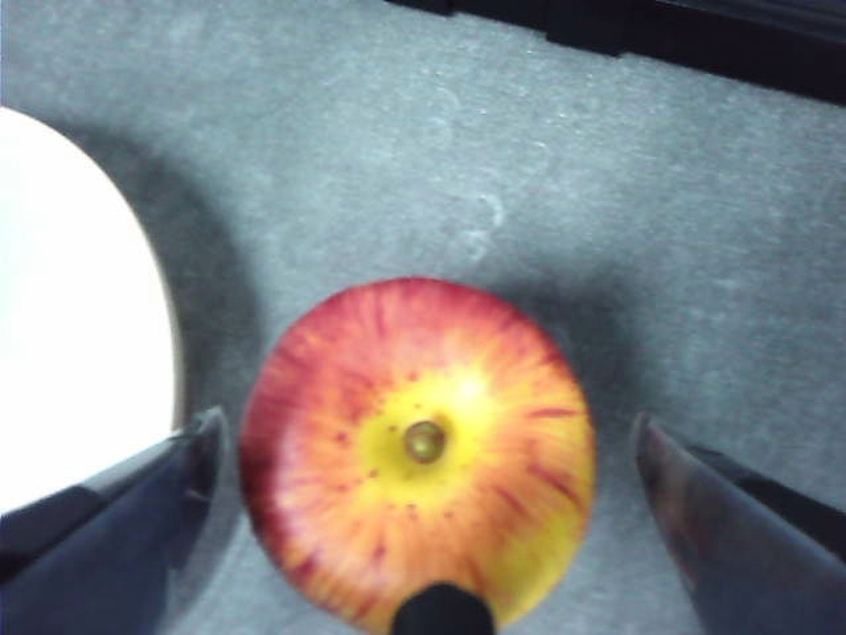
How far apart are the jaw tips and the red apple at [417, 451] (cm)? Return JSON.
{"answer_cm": 3.3}

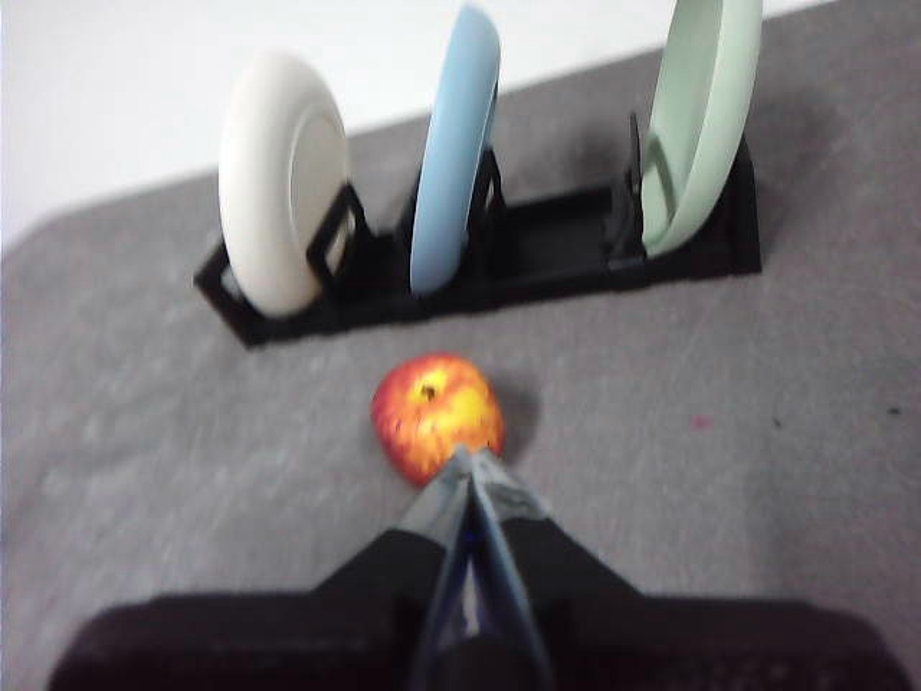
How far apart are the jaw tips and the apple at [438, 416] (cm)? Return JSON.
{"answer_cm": 19.8}

